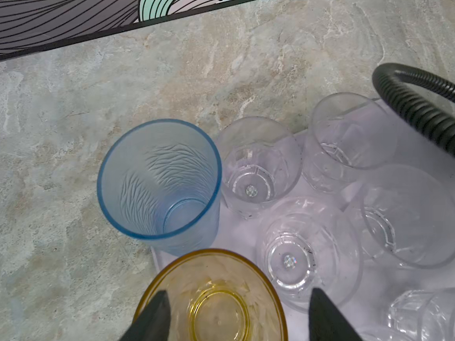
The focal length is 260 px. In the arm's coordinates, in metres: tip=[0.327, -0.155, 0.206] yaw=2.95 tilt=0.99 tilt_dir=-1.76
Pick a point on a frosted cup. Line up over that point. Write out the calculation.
Frosted cup: at (160, 172)
Spot straight below the gripper: (237, 306)
Offset right in the image ≈ -0.070 m
Offset up in the image ≈ 0.102 m
Image right, in the arm's axes = (cos(yaw), sin(yaw)) = (cos(2.95), sin(2.95)) = (-0.982, 0.190)
Image up, in the arm's axes = (-sin(yaw), cos(yaw)) = (-0.190, -0.982)
Move = offset right × image right + offset up × image up = -0.070 × (-0.982, 0.190) + 0.102 × (-0.190, -0.982) = (0.049, -0.113) m
Target = tip + move = (0.327, -0.155) + (0.049, -0.113) = (0.376, -0.268) m
Distance to move = √(0.049² + (-0.113)²) = 0.123 m
Lined up before moving (within 0.02 m)? 0.123 ≥ 0.02, so no
